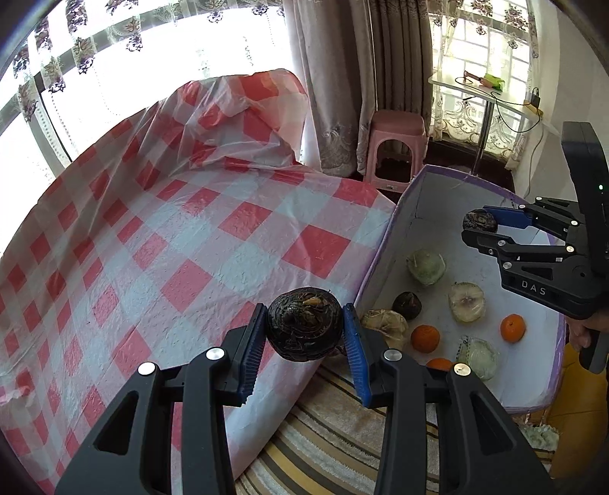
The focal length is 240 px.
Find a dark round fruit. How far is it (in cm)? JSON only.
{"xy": [305, 318], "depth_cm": 10.7}
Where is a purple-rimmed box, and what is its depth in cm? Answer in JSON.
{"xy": [428, 215], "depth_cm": 38.6}
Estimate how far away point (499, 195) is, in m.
0.278
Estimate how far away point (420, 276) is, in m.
0.298
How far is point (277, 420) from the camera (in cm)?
15.5
